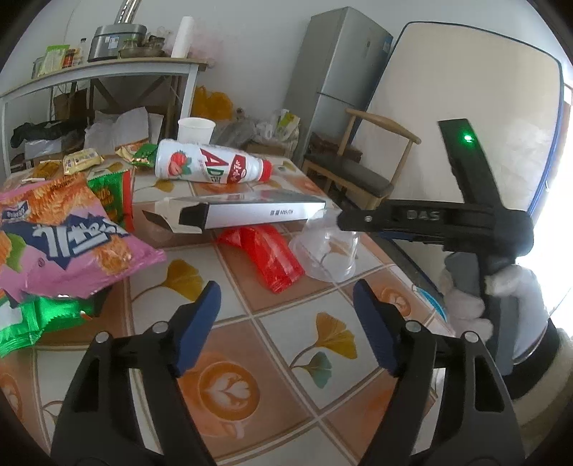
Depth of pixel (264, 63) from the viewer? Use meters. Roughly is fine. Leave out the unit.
1.66
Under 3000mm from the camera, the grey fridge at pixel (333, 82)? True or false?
True.
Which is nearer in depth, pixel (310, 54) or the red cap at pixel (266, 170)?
red cap at pixel (266, 170)
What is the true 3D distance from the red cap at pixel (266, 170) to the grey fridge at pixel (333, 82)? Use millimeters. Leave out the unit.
1561
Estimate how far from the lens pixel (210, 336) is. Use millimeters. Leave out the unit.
141
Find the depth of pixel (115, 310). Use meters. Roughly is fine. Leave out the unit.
0.12
